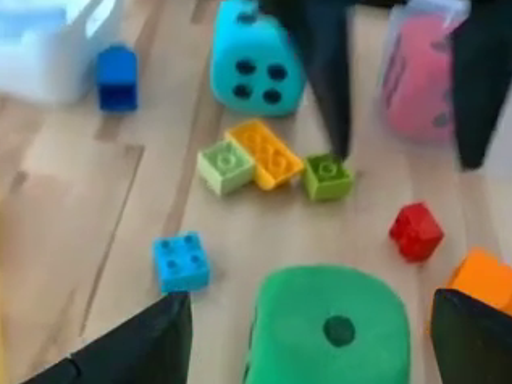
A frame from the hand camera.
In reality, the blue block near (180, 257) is 3.2 cm wide.
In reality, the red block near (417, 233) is 3.3 cm wide.
